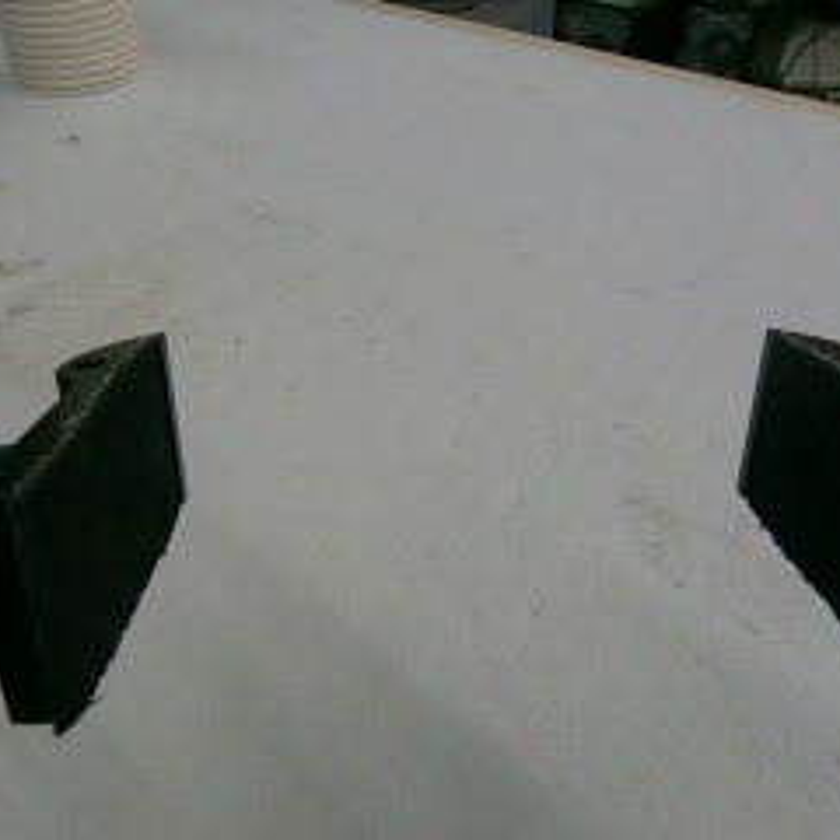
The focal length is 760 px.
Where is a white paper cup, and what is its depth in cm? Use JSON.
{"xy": [71, 40], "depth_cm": 39.7}
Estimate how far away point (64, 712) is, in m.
0.075
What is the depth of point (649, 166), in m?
0.342
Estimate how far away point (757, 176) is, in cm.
33.3
